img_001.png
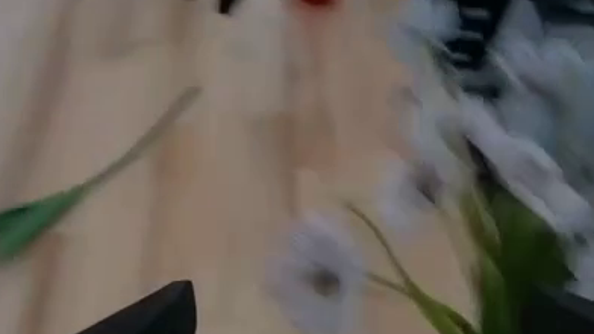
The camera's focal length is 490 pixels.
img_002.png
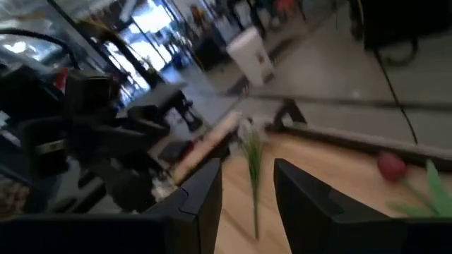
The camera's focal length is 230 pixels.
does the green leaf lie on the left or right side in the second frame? Right
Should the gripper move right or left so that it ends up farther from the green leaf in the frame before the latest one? Right
